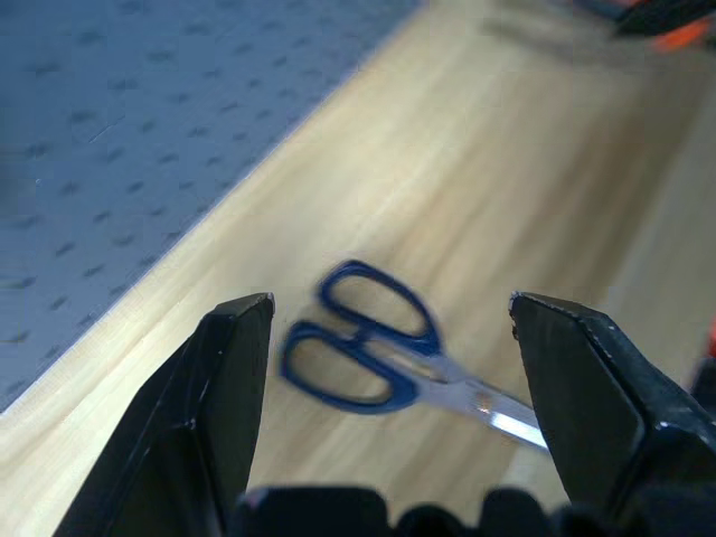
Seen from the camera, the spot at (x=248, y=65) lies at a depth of 0.244 m.
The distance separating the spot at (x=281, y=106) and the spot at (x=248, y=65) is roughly 0.041 m.
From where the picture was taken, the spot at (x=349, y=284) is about 0.262 m away.
